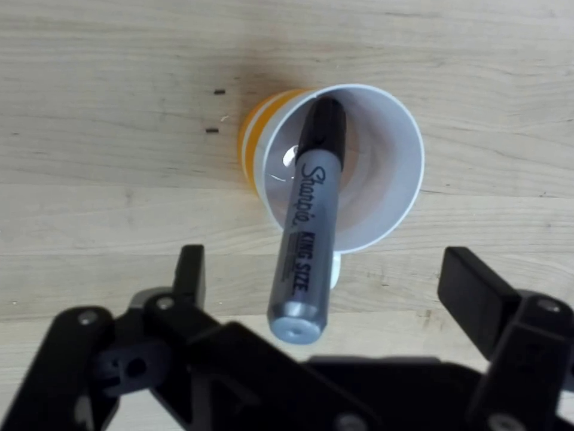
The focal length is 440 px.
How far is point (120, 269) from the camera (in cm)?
26.4
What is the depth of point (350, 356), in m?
0.311
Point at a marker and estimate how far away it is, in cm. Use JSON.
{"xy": [304, 221], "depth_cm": 16.9}
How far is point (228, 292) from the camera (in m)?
0.281
